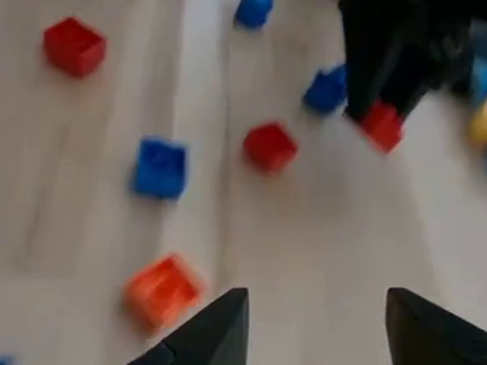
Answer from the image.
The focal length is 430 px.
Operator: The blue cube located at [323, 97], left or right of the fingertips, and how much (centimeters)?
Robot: Right: 3.6 centimeters.
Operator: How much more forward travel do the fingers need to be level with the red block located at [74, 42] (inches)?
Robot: 9.5 inches.
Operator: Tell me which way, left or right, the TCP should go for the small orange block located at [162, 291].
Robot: Left.
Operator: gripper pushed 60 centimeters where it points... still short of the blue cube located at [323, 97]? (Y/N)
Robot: N.
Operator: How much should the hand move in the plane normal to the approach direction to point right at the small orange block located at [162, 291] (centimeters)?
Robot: Left: 7.3 centimeters and down: 6.0 centimeters.
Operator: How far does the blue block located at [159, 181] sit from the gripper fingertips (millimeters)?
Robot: 198 millimeters.
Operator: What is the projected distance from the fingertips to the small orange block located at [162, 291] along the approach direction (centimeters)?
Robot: 11.5 centimeters.
